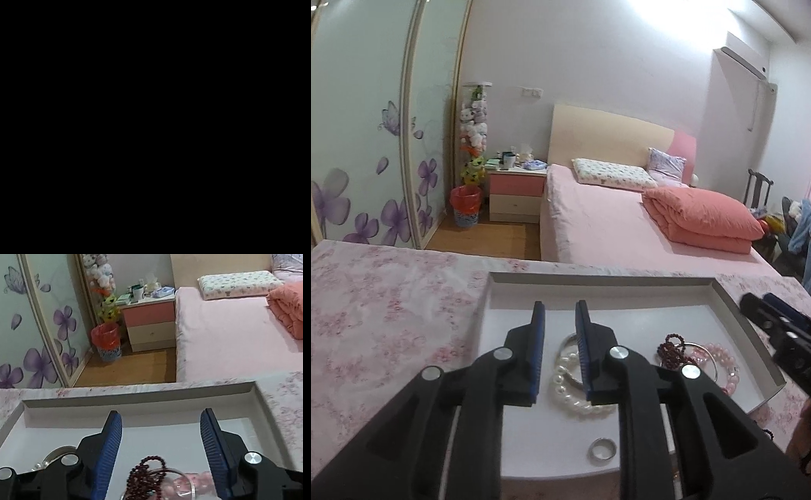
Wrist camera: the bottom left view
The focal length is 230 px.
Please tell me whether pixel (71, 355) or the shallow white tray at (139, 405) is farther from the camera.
Of pixel (71, 355) and the shallow white tray at (139, 405), the more distant from the viewpoint is pixel (71, 355).

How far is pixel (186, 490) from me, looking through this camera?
From the viewpoint of this photo, pixel (186, 490) is 188 millimeters away.

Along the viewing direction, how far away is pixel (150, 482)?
Pixel (150, 482) lies at roughly 193 millimeters from the camera.

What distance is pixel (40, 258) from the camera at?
In camera coordinates, pixel (40, 258) has a depth of 1367 millimeters.

